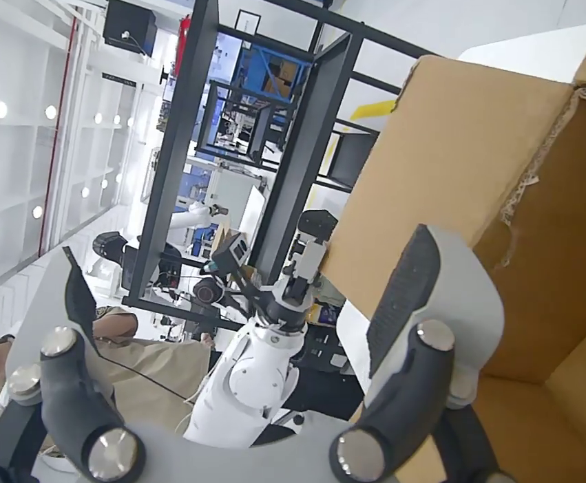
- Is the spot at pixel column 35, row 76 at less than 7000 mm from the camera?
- Yes.
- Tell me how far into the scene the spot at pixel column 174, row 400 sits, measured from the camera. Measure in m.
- ~0.916 m.
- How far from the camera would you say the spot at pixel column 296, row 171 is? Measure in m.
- ~0.876 m.
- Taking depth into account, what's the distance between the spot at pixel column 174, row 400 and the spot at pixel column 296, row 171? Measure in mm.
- ~696 mm.
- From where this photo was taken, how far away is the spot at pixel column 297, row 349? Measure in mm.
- ~458 mm.
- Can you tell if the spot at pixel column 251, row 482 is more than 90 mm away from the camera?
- No.
